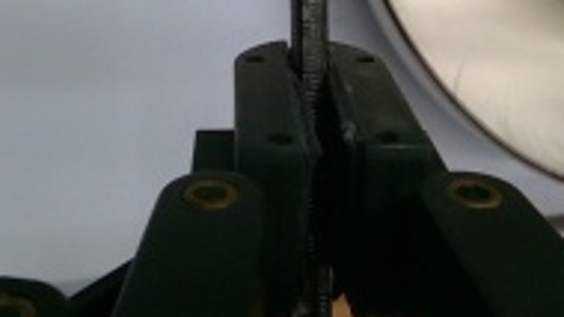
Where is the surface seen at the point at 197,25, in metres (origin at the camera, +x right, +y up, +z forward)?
(-0.023, 0.037, 0.173)

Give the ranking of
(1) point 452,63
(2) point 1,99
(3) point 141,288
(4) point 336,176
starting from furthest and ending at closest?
(1) point 452,63, (2) point 1,99, (4) point 336,176, (3) point 141,288

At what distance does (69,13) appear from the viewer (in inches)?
6.27

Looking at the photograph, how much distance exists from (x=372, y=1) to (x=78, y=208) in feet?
0.303

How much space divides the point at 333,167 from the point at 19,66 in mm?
100

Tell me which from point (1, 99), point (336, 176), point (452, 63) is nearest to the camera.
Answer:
point (336, 176)

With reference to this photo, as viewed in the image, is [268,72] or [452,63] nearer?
[268,72]

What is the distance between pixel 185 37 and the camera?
0.172 metres

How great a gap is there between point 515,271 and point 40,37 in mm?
131

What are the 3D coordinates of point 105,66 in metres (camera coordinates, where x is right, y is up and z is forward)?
(-0.045, 0.024, 0.162)

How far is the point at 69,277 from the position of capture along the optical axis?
0.155 meters

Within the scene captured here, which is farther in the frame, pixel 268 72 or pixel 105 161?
pixel 105 161

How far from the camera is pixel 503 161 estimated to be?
211 millimetres

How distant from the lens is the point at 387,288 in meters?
0.083

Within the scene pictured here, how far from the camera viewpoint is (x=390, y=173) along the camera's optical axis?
0.078 meters

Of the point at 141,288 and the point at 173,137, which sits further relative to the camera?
the point at 173,137

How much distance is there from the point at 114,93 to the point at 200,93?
23 millimetres

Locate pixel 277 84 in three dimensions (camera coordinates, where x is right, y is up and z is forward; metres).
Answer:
(-0.001, 0.011, 0.093)

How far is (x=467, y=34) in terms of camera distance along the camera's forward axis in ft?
0.673

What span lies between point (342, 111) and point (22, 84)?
9.8cm

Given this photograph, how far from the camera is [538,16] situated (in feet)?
0.717

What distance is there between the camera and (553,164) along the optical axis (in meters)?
0.192

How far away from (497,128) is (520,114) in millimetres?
17
